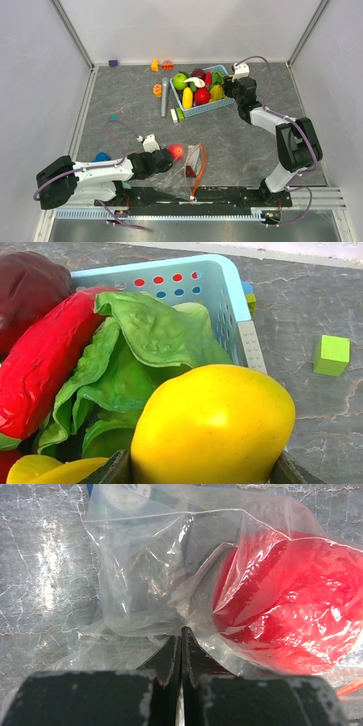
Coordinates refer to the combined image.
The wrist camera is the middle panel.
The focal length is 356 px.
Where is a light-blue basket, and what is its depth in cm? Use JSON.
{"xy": [213, 280], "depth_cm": 27.9}
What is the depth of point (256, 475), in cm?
12.8
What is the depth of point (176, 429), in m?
0.12
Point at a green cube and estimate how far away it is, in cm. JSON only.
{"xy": [332, 355], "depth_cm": 30.3}
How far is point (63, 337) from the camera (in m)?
0.19
